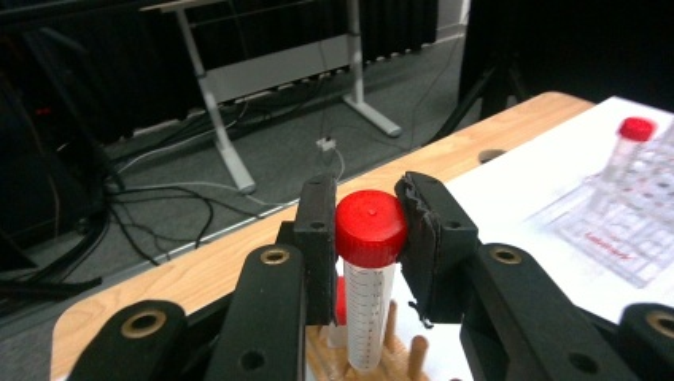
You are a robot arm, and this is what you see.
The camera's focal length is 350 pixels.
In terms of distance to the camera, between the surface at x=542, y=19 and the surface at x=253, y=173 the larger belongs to the surface at x=253, y=173.
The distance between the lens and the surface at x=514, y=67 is 143 cm.
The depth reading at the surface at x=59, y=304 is 108 cm.
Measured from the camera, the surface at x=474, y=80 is 149 cm away.
